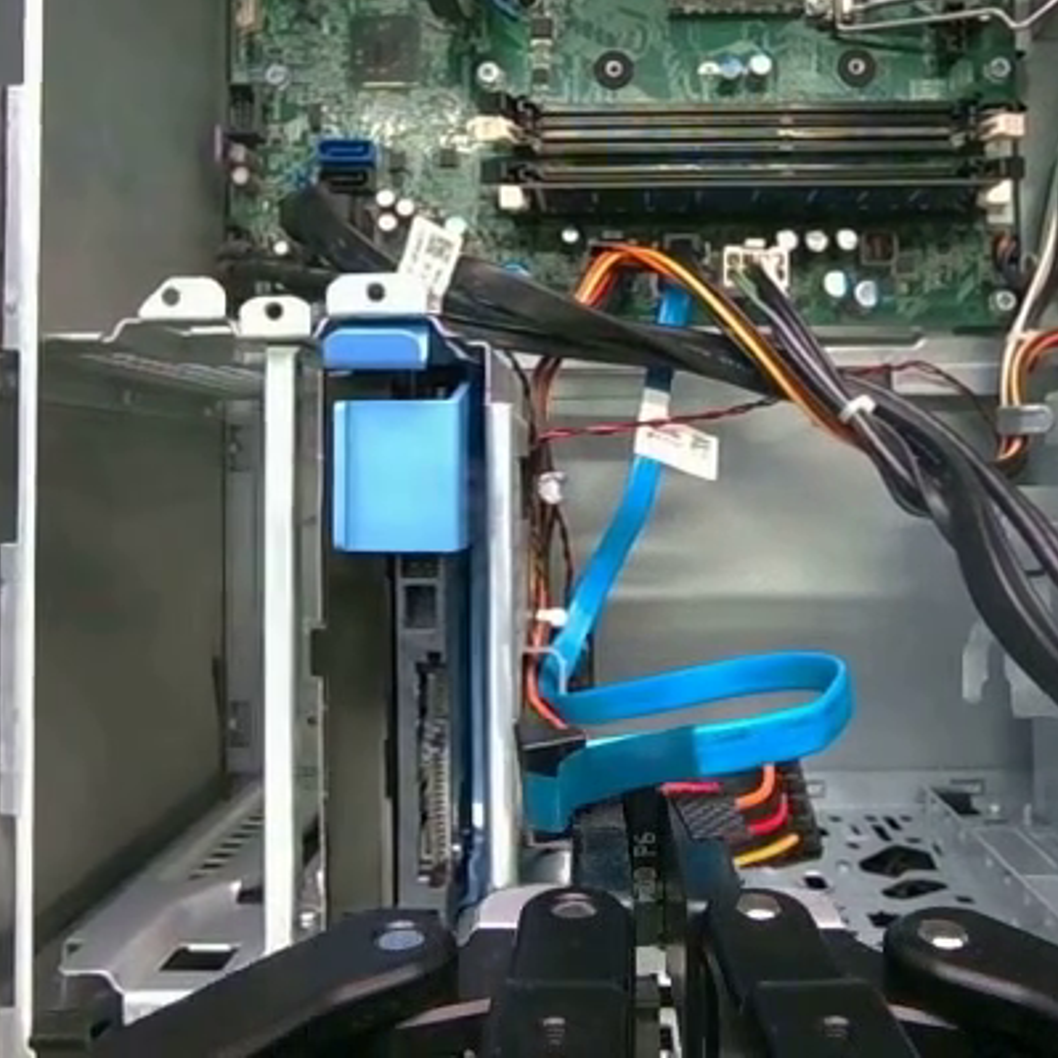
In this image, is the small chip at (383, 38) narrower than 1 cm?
No

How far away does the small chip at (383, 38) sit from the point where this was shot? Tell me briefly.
Approximately 32.6 cm.

